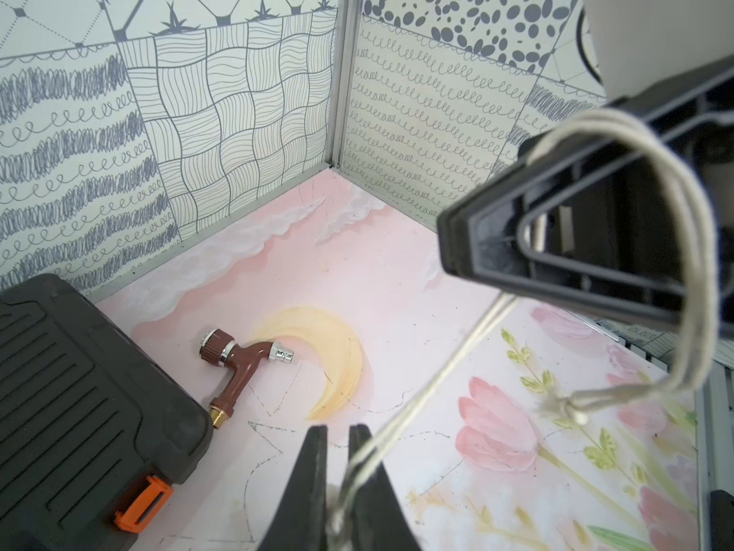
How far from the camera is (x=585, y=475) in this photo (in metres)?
0.391

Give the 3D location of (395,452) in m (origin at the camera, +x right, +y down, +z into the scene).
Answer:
(0.030, 0.187, 0.360)

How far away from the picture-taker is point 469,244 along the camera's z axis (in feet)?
0.237

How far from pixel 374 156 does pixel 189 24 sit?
42.0 centimetres

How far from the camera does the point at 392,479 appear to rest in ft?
1.125

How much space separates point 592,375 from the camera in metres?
0.480

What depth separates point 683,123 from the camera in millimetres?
77

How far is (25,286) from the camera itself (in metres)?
0.303

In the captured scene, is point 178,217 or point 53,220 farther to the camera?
point 178,217

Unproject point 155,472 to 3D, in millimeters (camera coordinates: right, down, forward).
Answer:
(-179, 156, 248)

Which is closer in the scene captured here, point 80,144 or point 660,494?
point 80,144

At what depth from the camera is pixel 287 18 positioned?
46.6 centimetres

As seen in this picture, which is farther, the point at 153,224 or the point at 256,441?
the point at 153,224

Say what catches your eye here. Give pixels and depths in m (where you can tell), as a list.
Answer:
- pale cords [441, 376]
- brown tap [236, 367]: 0.358 m

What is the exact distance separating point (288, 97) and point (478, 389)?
543 mm

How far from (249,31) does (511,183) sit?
1.662 feet

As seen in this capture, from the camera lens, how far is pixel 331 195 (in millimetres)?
634

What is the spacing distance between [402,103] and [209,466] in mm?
620
